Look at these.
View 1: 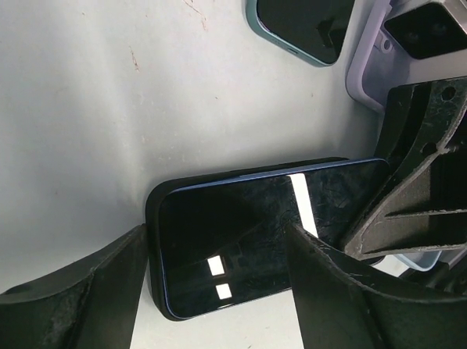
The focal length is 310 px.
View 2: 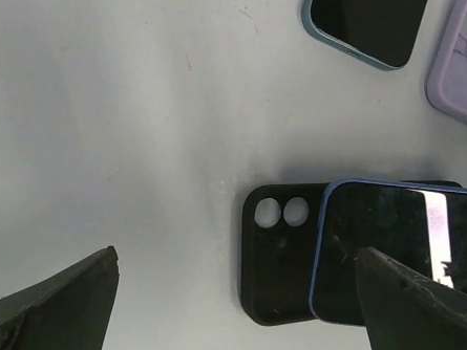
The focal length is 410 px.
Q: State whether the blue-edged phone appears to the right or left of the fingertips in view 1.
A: right
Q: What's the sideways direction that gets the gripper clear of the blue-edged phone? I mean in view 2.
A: left
